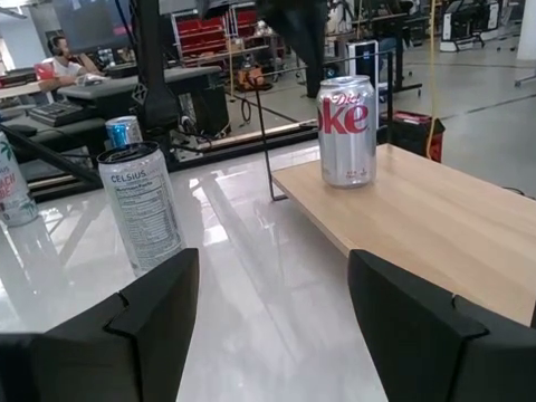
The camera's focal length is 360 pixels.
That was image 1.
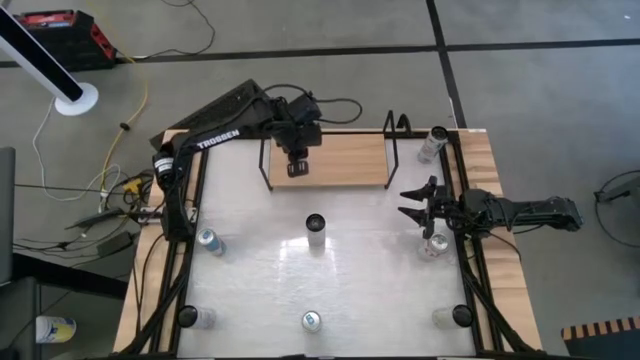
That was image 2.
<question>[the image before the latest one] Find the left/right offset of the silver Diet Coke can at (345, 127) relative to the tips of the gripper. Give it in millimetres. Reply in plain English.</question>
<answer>The horizontal offset in the image from the tool tip to the silver Diet Coke can at (345, 127) is 107 mm right.</answer>
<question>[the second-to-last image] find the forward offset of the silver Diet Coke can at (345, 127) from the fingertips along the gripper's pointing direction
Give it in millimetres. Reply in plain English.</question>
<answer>The forward offset of the silver Diet Coke can at (345, 127) from the gripper's fingertips along the gripper's pointing direction is 324 mm.</answer>
